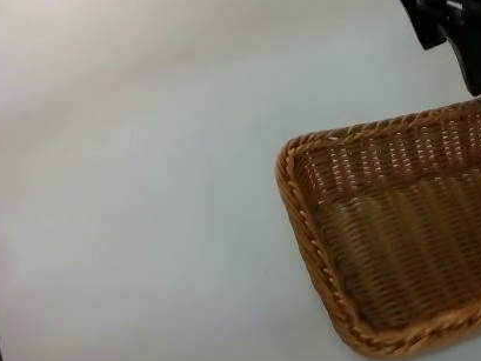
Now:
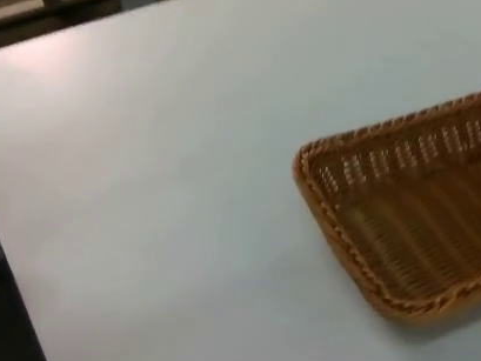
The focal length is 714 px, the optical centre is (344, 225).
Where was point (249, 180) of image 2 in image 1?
[232, 157]
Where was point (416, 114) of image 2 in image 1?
[417, 116]
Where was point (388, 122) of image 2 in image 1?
[386, 122]
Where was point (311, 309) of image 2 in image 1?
[278, 316]
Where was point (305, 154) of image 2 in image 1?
[291, 150]
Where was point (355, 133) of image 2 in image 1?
[349, 130]
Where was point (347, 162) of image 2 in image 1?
[336, 160]
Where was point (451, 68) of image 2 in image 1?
hidden
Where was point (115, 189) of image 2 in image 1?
[88, 151]
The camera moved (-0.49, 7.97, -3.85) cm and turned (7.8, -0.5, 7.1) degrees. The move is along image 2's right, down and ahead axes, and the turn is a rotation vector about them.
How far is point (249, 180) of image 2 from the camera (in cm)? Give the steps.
Match in image 1: (232, 157)
Lens distortion: small
Without the rotation = (232, 157) rotated by (-7.8, 0.5, -7.1) degrees = (237, 268)
Disparity in y = 268 − 180 = 88 px
Pixels from centre = 268 − 225 = 43 px
Depth = (focal length × move down − pixels from centre × move ahead) / disparity = (714 × 7.97 − 43 × (-3.85)) / 88 = (5690.58 − (-165.55)) / 88 = 5856.13 / 88 = 66.5 cm
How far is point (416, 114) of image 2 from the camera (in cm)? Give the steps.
Match in image 1: (417, 116)
Lens distortion: small
Without the rotation = (417, 116) rotated by (-7.8, 0.5, -7.1) degrees = (414, 205)
Disparity in y = 205 − 114 = 91 px
Pixels from centre = 205 − 225 = -20 px
Depth = (focal length × move down − pixels from centre × move ahead) / disparity = (714 × 7.97 − (-20) × (-3.85)) / 91 = (5690.58 − 77) / 91 = 5613.58 / 91 = 61.7 cm
